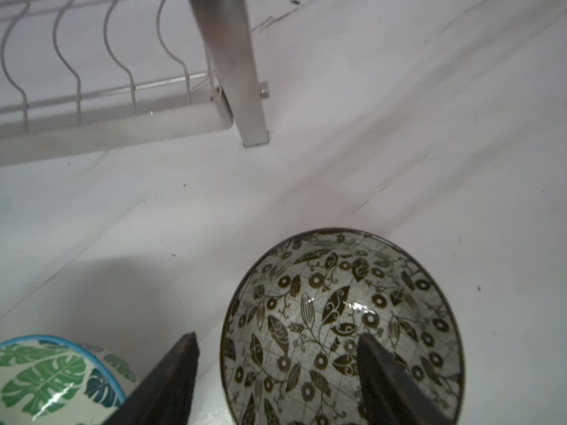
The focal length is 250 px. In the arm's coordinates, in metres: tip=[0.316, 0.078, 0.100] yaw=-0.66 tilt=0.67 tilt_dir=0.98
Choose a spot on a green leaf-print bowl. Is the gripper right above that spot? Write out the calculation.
Green leaf-print bowl: at (45, 387)
Spot straight below the gripper: (283, 313)
Gap right in the picture: about -0.157 m
Gap up in the picture: about -0.044 m
Picture right, in the arm's axes = (cos(yaw), sin(yaw)) = (cos(-0.66), sin(-0.66)) = (0.790, -0.613)
Picture up, in the arm's axes = (-sin(yaw), cos(yaw)) = (0.613, 0.790)
Move = gap right * picture right + gap up * picture up = -0.157 * (0.790, -0.613) + (-0.044) * (0.613, 0.790) = (-0.151, 0.061) m
Target = tip + move = (0.316, 0.078) + (-0.151, 0.061) = (0.165, 0.139) m
Length of the move = sqrt((-0.151)^2 + 0.061^2) = 0.163 m
Lined up (within 0.02 m)? 0.163 >= 0.02, so no
